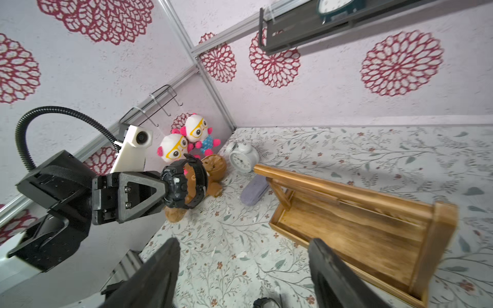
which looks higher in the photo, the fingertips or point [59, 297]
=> The fingertips are higher in the photo.
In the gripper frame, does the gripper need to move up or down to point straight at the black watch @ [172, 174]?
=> Move down.
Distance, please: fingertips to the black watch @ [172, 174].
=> 18.4 centimetres from the fingertips.
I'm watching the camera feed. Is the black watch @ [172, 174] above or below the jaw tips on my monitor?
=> In the image, the black watch @ [172, 174] is above the jaw tips.
